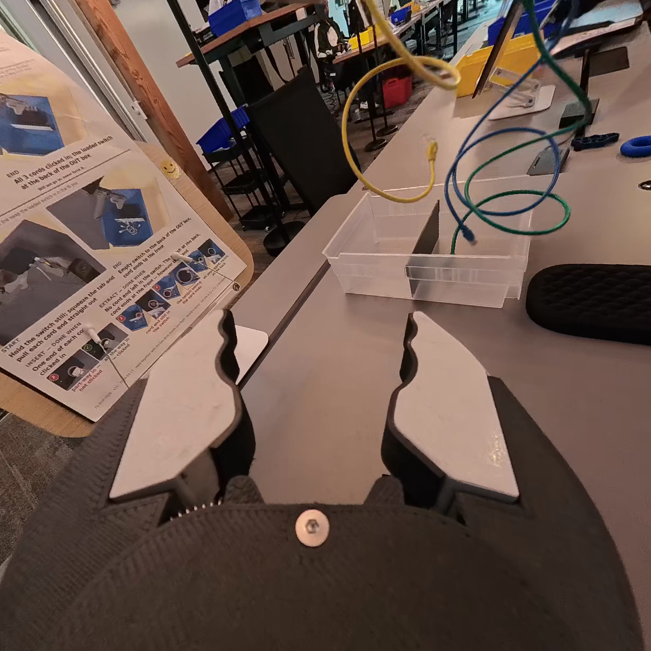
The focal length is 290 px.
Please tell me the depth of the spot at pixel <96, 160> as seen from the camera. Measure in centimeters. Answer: Depth: 34.0 cm.
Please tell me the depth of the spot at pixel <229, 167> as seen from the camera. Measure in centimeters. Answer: Depth: 463.5 cm.
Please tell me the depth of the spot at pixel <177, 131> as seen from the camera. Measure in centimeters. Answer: Depth: 252.3 cm.
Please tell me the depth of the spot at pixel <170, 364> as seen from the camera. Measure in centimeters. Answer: Depth: 9.2 cm.
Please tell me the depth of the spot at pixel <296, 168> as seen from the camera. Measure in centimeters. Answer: Depth: 97.7 cm.
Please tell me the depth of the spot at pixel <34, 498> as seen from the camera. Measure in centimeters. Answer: Depth: 138.0 cm.
